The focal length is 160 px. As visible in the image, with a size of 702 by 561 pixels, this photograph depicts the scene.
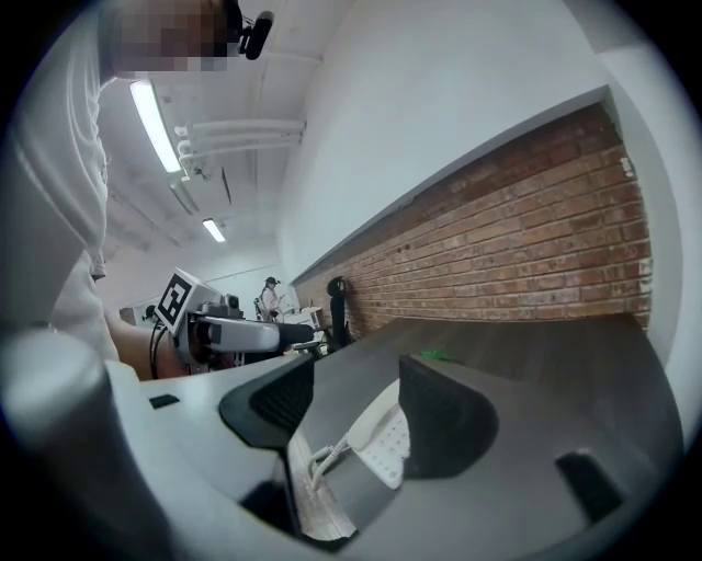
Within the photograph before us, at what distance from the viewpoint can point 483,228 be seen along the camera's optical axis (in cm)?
56.7

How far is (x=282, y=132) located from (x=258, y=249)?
379.6cm

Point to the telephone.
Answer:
(378, 435)

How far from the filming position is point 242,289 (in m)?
4.120

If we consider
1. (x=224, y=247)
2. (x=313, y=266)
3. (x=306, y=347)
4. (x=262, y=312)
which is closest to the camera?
(x=306, y=347)

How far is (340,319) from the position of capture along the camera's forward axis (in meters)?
1.477

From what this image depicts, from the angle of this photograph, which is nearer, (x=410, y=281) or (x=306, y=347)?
(x=410, y=281)

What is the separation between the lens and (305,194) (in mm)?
1755

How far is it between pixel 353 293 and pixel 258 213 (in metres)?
3.161

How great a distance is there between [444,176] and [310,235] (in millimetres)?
1581

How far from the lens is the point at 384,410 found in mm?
304

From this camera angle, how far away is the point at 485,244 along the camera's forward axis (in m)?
0.576

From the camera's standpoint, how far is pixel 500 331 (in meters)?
0.502

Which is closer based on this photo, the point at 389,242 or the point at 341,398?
the point at 341,398

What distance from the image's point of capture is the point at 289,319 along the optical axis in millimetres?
2065

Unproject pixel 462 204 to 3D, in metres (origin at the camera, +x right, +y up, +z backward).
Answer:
(0.459, 0.304, -0.613)

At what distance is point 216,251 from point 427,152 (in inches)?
213.32

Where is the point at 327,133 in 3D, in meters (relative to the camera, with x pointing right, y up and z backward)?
(-0.229, 1.132, -1.074)
